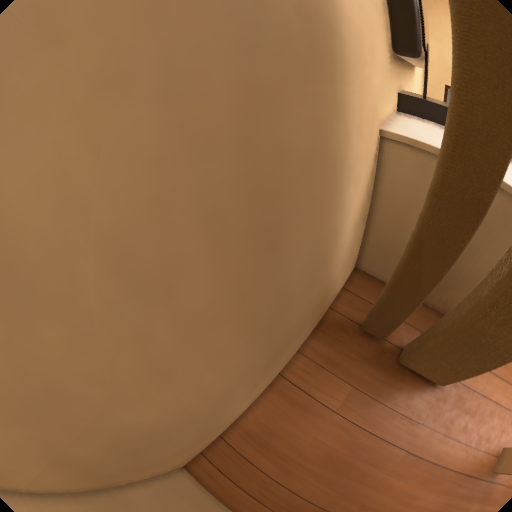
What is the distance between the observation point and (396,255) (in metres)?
0.80

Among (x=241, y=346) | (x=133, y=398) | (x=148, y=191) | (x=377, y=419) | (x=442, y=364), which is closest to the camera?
(x=148, y=191)

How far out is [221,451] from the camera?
612 mm

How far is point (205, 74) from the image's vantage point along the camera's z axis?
0.12 meters

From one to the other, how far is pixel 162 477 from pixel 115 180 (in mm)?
961

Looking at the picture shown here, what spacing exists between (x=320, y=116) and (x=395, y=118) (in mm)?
628

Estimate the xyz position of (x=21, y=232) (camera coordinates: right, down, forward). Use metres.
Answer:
(-0.140, -0.014, 0.070)

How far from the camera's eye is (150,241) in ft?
0.50

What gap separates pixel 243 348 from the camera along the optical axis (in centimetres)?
38.5

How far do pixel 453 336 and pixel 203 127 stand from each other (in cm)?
72.8

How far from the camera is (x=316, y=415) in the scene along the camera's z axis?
26.01 inches

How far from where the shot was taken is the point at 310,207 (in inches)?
13.30

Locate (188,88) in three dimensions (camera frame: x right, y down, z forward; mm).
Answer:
(-48, -120, 114)

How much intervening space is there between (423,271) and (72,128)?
644mm

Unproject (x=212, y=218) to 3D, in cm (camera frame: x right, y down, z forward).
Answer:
(-4.0, -3.5, 19.2)

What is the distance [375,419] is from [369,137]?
1.00 metres

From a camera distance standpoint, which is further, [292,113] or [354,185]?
[354,185]

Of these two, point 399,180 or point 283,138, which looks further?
point 399,180

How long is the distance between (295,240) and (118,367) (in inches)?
12.20

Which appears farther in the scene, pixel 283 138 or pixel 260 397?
pixel 260 397

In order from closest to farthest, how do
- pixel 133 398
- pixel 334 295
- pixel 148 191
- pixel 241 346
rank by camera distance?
pixel 148 191 → pixel 133 398 → pixel 241 346 → pixel 334 295

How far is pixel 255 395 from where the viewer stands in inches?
27.83

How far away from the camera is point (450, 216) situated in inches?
11.36
